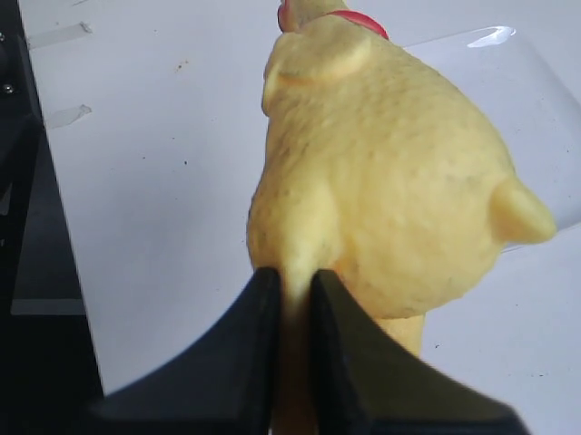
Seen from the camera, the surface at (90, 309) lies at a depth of 36.4 cm.
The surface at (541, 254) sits 41.2 cm from the camera.
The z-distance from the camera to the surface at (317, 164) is 11.9 cm.
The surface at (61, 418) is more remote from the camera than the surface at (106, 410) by 32.6 cm.
